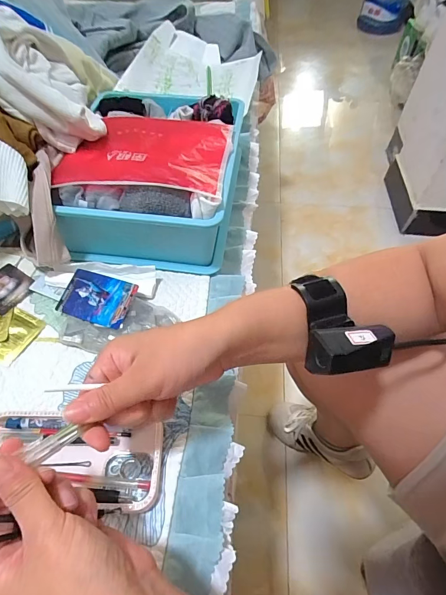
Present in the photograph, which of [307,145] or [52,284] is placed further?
[307,145]

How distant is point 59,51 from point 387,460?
0.715 meters

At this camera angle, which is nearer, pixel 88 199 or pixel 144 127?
pixel 88 199

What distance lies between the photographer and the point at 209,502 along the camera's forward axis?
0.979 feet

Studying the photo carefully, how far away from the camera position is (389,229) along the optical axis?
123.3 centimetres

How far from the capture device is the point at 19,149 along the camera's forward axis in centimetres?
41.7

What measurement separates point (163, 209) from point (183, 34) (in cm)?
62.9

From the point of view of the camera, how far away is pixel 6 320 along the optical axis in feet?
1.349

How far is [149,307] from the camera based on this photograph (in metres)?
0.405

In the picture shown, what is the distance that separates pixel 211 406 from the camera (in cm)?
35.7

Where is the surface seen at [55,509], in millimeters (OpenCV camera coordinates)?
(-97, 122, 190)

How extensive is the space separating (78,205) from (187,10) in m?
0.649

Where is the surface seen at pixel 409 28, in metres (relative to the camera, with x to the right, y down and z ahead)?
(0.880, -1.266, 1.830)

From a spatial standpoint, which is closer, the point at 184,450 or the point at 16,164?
the point at 184,450

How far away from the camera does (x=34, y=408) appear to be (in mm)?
343

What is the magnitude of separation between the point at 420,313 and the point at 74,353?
34.5cm

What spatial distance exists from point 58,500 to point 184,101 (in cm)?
58.9

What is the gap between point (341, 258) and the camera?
3.803 ft

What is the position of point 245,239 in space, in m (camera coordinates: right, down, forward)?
(0.031, -0.082, 0.525)

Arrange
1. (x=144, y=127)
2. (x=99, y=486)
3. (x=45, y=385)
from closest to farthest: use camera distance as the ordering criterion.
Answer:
(x=99, y=486)
(x=45, y=385)
(x=144, y=127)

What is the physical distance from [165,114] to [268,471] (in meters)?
0.717

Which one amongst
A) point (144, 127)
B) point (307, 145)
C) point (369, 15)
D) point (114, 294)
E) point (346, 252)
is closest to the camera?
point (114, 294)

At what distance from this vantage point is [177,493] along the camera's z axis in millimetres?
296
